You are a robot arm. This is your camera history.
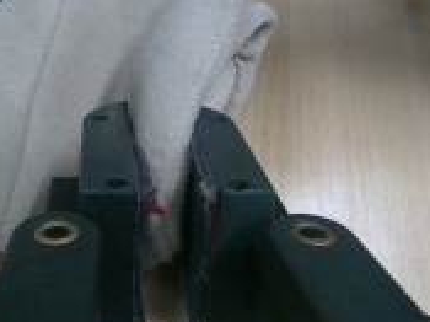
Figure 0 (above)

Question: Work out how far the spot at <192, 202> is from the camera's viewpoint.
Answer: 8.9 cm.

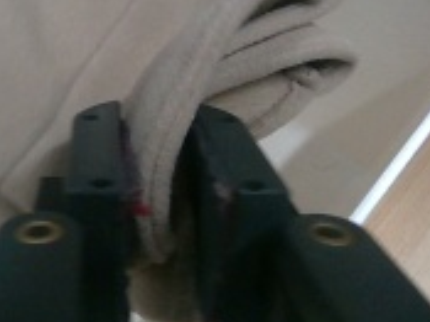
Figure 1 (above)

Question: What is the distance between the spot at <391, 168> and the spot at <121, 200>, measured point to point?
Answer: Looks like 17.2 cm.

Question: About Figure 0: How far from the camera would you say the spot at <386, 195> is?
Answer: I'd estimate 22.7 cm.

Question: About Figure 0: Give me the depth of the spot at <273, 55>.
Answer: Roughly 25.7 cm.

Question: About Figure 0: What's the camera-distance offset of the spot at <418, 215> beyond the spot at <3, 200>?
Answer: It's 11.5 cm farther away.

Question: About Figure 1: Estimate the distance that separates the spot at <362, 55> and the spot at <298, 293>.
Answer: 20.5 cm

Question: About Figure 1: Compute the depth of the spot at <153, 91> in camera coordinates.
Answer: Somewhere near 10.1 cm.

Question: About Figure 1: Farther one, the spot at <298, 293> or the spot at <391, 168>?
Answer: Looks like the spot at <391, 168>.

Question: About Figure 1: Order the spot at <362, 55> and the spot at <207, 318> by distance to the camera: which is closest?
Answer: Looks like the spot at <207, 318>.

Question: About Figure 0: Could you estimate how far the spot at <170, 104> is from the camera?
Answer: Depth: 9.8 cm.

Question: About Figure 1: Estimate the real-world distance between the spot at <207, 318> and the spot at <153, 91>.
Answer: Around 4.2 cm, point to point.

